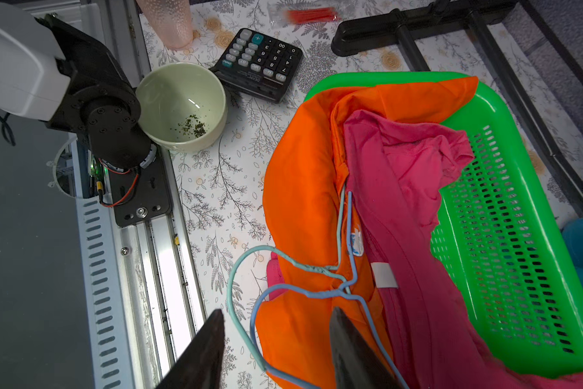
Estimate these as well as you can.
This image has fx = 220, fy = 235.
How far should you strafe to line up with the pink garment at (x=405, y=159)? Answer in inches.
right 6.9 inches

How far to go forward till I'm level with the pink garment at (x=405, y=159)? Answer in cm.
22.7 centimetres

